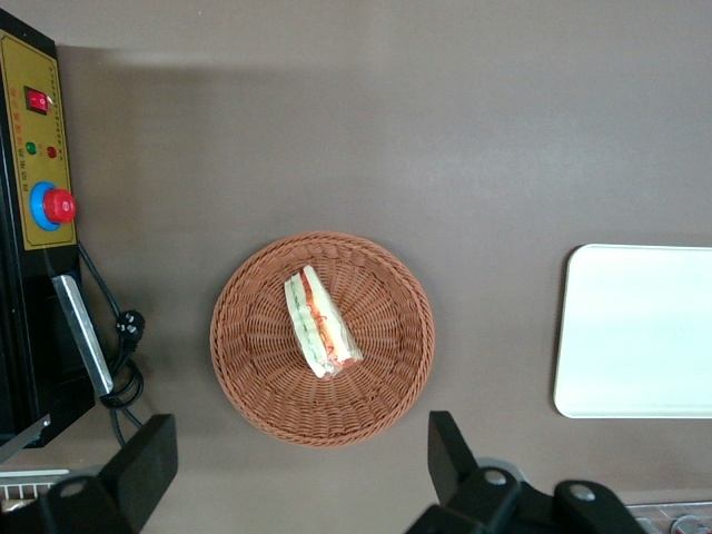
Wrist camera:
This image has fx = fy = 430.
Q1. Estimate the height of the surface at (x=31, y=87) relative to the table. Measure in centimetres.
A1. 6.9 cm

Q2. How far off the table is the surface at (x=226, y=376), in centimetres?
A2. 5.4 cm

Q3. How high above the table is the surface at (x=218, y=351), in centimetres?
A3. 5.6 cm

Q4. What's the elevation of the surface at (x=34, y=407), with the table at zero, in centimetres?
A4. 13.6 cm

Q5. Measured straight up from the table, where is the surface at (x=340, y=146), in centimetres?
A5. 0.0 cm

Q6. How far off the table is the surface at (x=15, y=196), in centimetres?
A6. 11.9 cm

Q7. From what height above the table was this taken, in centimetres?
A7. 60.3 cm

